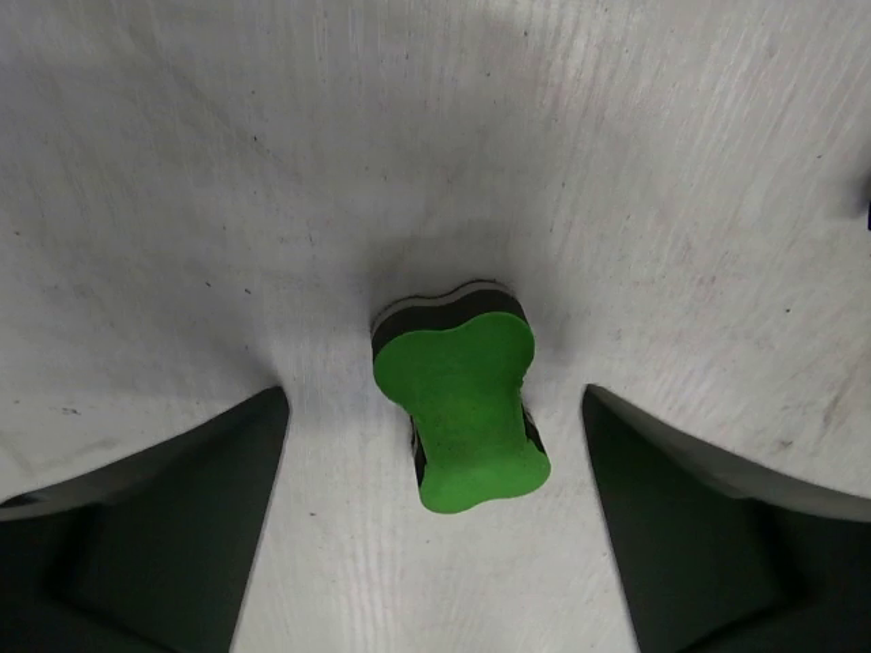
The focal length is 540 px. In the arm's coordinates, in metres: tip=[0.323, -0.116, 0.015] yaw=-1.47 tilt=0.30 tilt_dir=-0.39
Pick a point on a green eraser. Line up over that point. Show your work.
Green eraser: at (455, 353)
Going straight down, the gripper lands at: (433, 396)
Offset right in the picture ≈ 0.004 m
Offset up in the picture ≈ 0.024 m
Picture right, in the arm's axes = (cos(yaw), sin(yaw)) = (cos(-1.47), sin(-1.47)) = (0.101, -0.995)
Picture up, in the arm's axes = (-sin(yaw), cos(yaw)) = (0.995, 0.101)
Move = offset right · picture right + offset up · picture up = 0.004 · (0.101, -0.995) + 0.024 · (0.995, 0.101) = (0.024, -0.002) m
New position = tip + move = (0.323, -0.116) + (0.024, -0.002) = (0.347, -0.118) m
Distance to move = √(0.024² + (-0.002)²) = 0.024 m
Lined up before the move (within 0.02 m)? 0.024 ≥ 0.02, so no
